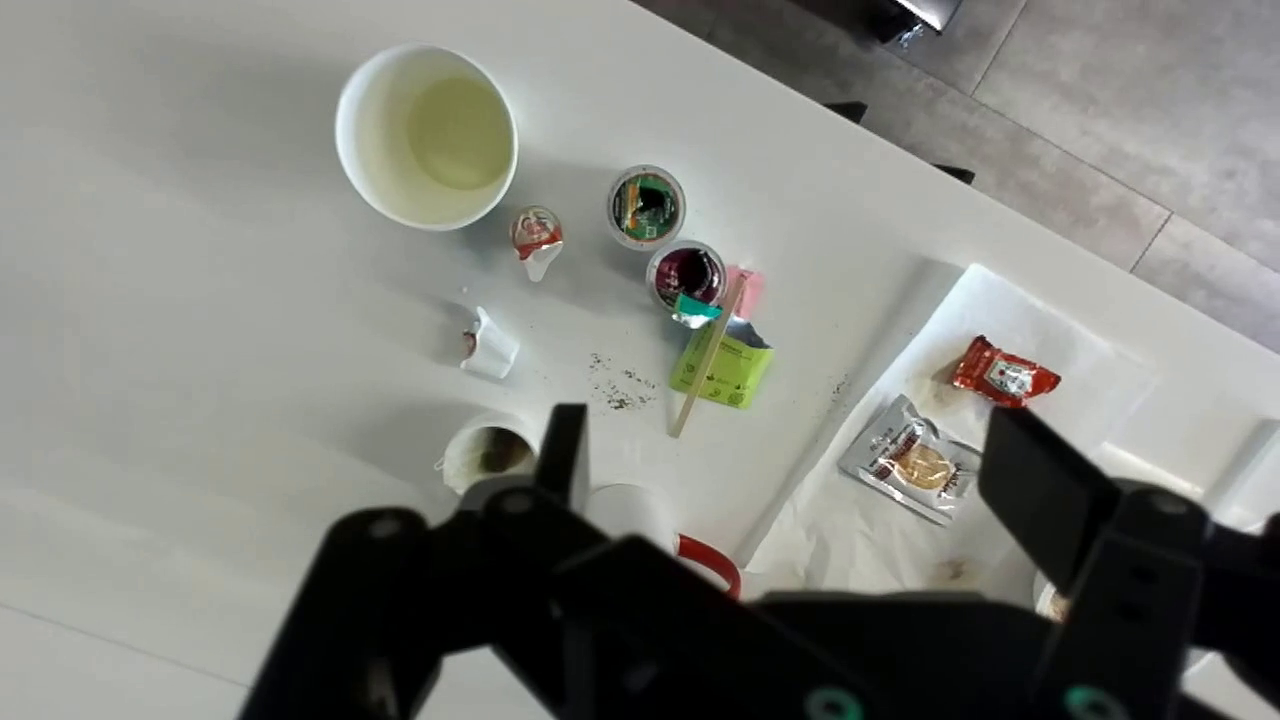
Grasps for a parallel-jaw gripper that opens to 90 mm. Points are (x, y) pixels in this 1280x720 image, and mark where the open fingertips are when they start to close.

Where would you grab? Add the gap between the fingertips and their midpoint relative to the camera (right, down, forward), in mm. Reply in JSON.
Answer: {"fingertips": [[629, 300], [743, 251]], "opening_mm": 80, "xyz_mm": [27, -56, 475]}

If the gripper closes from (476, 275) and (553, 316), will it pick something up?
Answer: No

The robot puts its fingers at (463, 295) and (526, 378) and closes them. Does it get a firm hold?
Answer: Yes

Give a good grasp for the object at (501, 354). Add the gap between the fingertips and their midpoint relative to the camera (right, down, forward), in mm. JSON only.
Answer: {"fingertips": [[452, 323], [529, 364]], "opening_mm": 59, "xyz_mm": [-106, -12, 504]}

